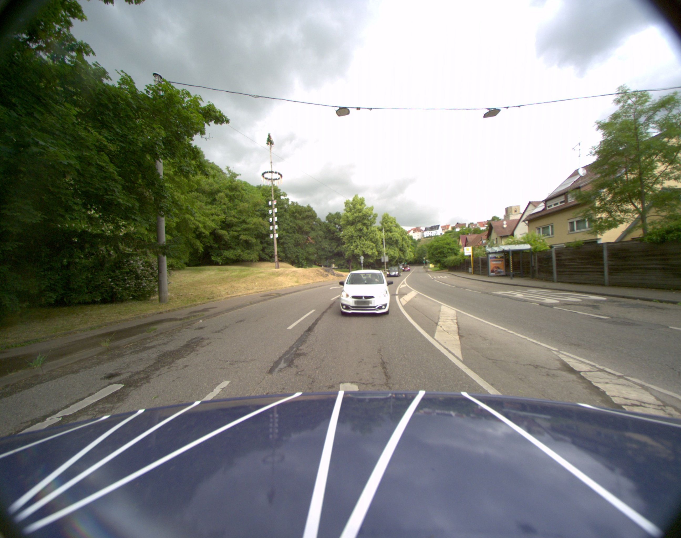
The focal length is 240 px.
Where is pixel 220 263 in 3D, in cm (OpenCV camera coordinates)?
(-1859, -119, 3671)

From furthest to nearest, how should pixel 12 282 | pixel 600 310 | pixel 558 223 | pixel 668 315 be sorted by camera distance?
pixel 558 223 > pixel 600 310 > pixel 668 315 > pixel 12 282

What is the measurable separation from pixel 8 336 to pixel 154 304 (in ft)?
14.9

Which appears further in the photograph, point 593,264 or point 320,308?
point 593,264

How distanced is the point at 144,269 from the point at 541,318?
51.3 feet

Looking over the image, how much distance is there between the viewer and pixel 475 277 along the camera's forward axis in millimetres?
24241

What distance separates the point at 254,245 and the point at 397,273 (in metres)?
24.3

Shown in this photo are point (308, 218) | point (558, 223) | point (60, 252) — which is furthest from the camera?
point (308, 218)

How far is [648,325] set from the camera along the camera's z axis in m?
6.05

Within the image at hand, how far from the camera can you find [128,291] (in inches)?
395

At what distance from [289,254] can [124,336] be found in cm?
4251

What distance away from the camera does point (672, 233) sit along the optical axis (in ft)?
28.9

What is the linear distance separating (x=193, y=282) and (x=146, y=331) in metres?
11.9

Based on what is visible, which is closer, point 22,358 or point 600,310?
point 22,358

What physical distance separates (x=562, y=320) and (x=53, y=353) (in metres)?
12.8

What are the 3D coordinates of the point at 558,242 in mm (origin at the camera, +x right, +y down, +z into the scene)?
(23818, -3163, 26339)

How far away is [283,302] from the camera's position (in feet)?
40.2

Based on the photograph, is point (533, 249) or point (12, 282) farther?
point (533, 249)

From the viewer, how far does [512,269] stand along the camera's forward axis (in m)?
18.2

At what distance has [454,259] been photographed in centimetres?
4058

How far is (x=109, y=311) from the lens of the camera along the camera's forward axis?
29.5ft

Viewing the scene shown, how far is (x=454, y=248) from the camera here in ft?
157

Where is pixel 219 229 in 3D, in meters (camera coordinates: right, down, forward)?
(-18.34, -6.26, 35.94)
